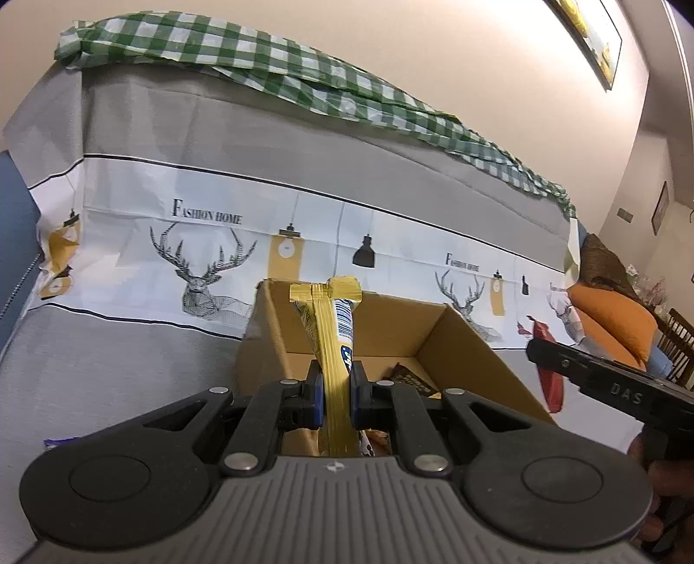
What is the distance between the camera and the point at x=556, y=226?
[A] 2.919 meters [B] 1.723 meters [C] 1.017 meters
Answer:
[C] 1.017 meters
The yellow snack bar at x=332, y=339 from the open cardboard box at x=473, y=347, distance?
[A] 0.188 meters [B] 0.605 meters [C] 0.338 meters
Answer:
[C] 0.338 meters
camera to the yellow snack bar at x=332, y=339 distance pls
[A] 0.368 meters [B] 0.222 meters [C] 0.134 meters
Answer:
[C] 0.134 meters
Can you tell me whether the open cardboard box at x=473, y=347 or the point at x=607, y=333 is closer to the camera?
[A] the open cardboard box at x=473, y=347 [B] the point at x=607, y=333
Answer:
[A] the open cardboard box at x=473, y=347
